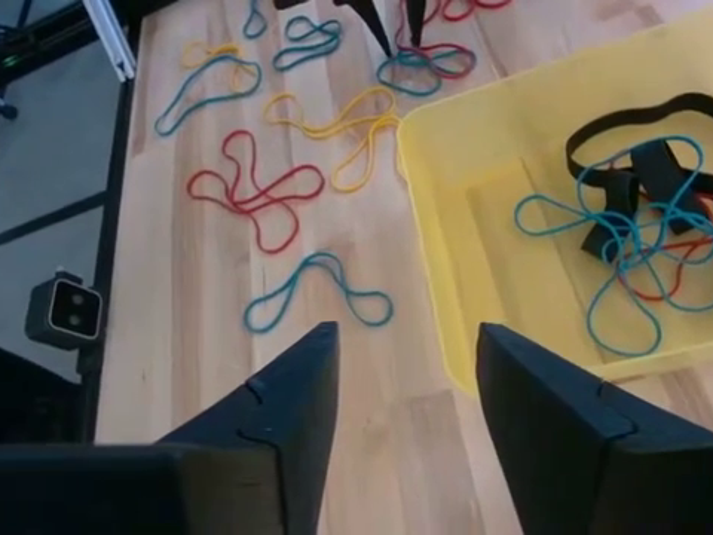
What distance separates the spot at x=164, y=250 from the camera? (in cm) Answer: Approximately 43.0 cm.
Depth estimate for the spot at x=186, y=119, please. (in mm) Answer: Approximately 497 mm.
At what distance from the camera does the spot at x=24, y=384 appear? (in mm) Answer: Approximately 818 mm.
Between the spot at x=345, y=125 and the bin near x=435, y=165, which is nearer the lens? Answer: The bin near x=435, y=165.
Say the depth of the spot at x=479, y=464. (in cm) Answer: Approximately 27.1 cm.
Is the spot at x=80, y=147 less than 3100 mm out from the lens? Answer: Yes.
